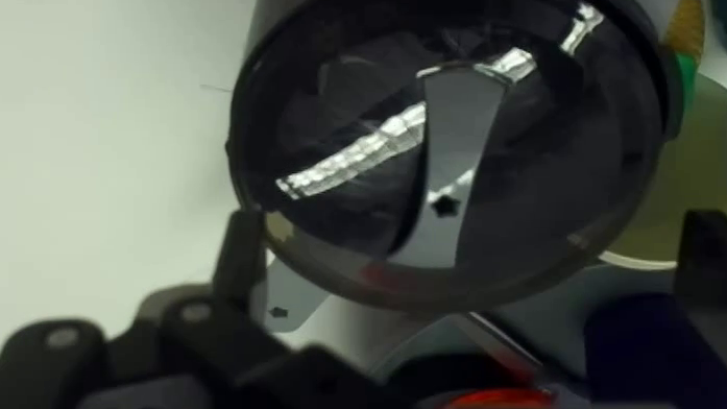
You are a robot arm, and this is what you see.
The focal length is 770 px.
How far is the point at <652, 253> from where the picture was taken in metres? No need to be exact. Leave out the unit. 0.26
What distance separates the lid located at <536, 137> from the camera in metres? No need to be exact. Leave out the unit. 0.19
Which of the two, the point at <651, 114> or the point at <724, 44>, is further from the camera? point at <724, 44>
In this picture, how far from the camera is the point at <534, 81> in metres? No need to be exact. Leave out the unit. 0.18
From this vantage point, how far off is the point at <74, 179> in metres? No need to be exact. Leave out the unit. 0.32
Now determine: the point at <443, 103> or the point at <581, 285>, which is farther from the camera? point at <581, 285>
How far is the point at <724, 44> away from the lid located at <536, 137> in metres? No need to be exact. Leave out the unit. 0.12
